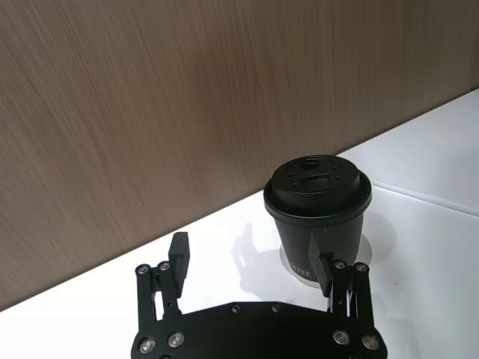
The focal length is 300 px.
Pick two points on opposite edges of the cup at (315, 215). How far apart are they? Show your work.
True size ≈ 7.5 cm
Edges: (278, 231), (370, 193)
Size in pixels = √((370 - 278)² + (231 - 193)²) = 100 px
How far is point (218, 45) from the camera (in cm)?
33.6
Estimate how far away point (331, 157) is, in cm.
23.5
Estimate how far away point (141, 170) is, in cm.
35.1
